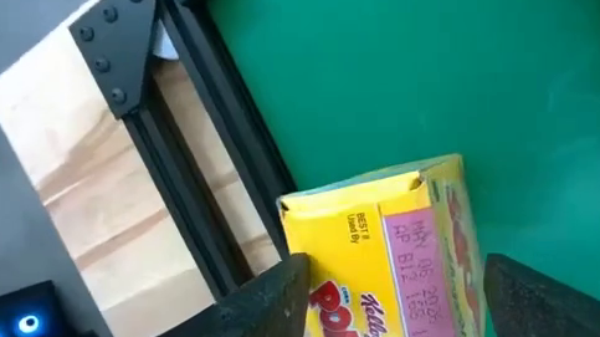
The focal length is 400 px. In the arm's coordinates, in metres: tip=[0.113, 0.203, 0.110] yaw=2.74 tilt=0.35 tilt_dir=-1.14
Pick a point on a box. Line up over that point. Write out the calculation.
Box: pixel (380, 226)
Going straight down, the gripper lands at: (398, 270)
Gap right in the image ≈ -0.004 m
Gap up in the image ≈ 0.014 m
Image right, in the arm's axes = (cos(yaw), sin(yaw)) = (cos(2.74), sin(2.74)) = (-0.920, 0.391)
Image up, in the arm's axes = (-sin(yaw), cos(yaw)) = (-0.391, -0.920)
Move = gap right * image right + gap up * image up = -0.004 * (-0.920, 0.391) + 0.014 * (-0.391, -0.920) = (-0.002, -0.014) m
New position = tip + move = (0.113, 0.203) + (-0.002, -0.014) = (0.111, 0.189) m
Distance to move = sqrt((-0.002)^2 + (-0.014)^2) = 0.014 m
Lined up already (within 0.02 m)? 0.014 < 0.02, so yes
